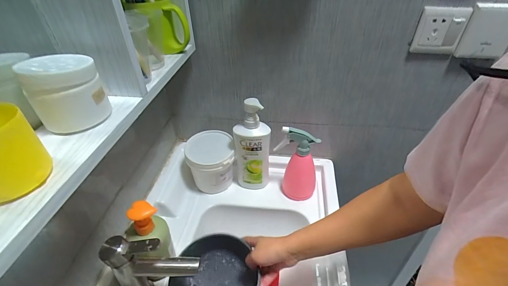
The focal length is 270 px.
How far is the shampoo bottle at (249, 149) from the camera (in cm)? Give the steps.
Endpoints: (251, 97), (251, 189)
Physical size ~ 22.3 cm
Apparent size = 189 - 97 = 92 px
Depth = focal length * physical size / apparent size = 270 * 22.3 / 92 = 65.4 cm
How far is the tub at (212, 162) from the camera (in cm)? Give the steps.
Endpoints: (209, 130), (209, 194)
Physical size ~ 16.9 cm
Apparent size = 194 - 130 = 64 px
Depth = focal length * physical size / apparent size = 270 * 16.9 / 64 = 71.3 cm
